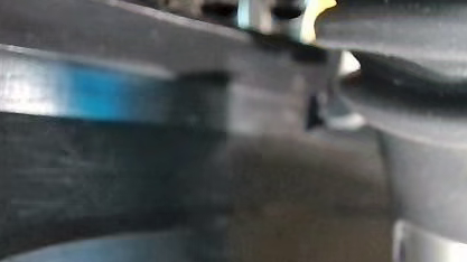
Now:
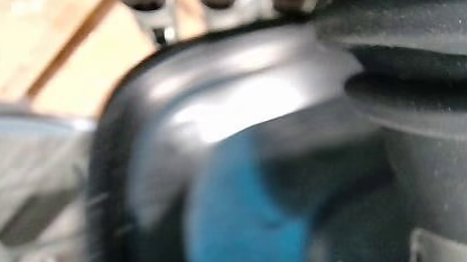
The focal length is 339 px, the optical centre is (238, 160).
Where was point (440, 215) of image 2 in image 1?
on the gripper
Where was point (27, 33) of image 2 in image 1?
out of view
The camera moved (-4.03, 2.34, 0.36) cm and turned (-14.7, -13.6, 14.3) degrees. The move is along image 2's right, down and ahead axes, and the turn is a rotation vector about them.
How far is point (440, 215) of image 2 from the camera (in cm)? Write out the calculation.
Same point in image 1: it moves with the camera, so can't triangulate
Estimated depth ≈ 7.0 cm
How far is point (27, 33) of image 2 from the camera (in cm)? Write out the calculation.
Same point in image 1: out of view, so can't triangulate
Estimated depth ≈ 36.3 cm
